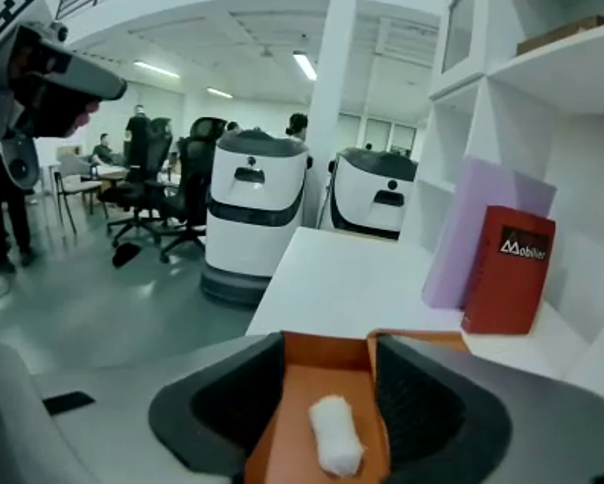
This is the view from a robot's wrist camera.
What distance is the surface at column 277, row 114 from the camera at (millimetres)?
4048
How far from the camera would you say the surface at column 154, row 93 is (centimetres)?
419.6
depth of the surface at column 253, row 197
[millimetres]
1239
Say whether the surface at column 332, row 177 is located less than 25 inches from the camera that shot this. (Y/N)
N.
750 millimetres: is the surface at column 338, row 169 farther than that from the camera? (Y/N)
Y.
